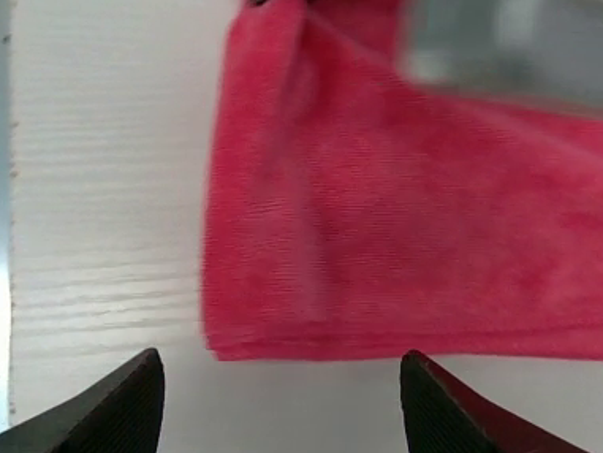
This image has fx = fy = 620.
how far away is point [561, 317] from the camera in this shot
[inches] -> 9.7 inches.
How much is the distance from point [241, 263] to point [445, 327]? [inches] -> 3.3 inches.
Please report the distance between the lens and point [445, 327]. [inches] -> 9.4 inches.
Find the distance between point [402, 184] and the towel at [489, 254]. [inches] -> 1.8 inches.
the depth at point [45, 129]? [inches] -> 9.1 inches.
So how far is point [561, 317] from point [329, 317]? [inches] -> 3.8 inches.
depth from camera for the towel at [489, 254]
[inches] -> 9.8 inches.
